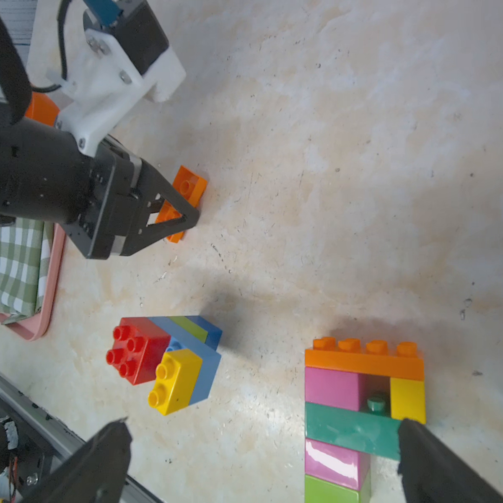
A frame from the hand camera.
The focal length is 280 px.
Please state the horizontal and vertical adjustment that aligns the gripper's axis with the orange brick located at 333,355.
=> Go 0.038 m to the right and 0.026 m down.
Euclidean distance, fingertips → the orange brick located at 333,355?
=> Something like 0.076 m.
